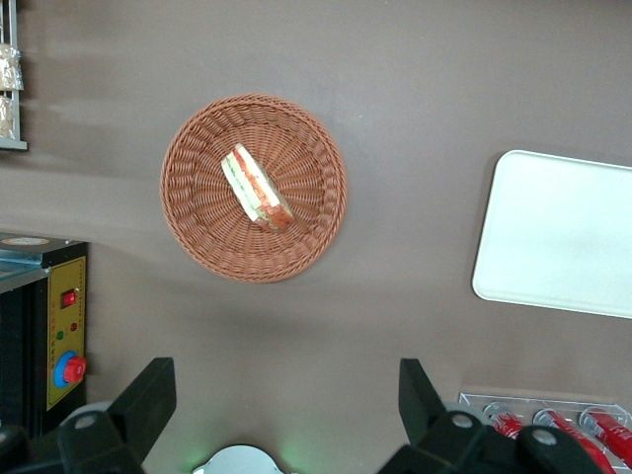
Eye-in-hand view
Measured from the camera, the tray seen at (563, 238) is 679 millimetres away.
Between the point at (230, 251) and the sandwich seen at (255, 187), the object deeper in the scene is the point at (230, 251).
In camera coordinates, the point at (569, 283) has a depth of 691 millimetres.
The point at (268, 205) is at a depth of 532 millimetres.
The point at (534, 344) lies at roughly 707 millimetres from the camera.
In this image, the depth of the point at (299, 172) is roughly 641 millimetres.
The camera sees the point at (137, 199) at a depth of 647 millimetres.
